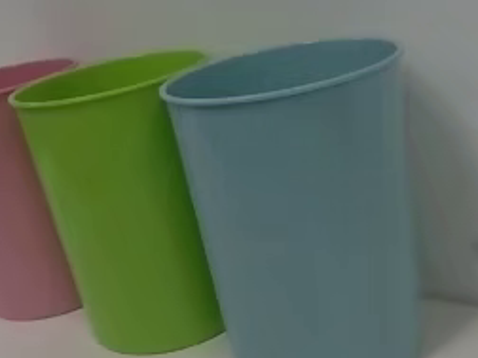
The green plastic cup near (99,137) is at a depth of 54.6 centimeters.
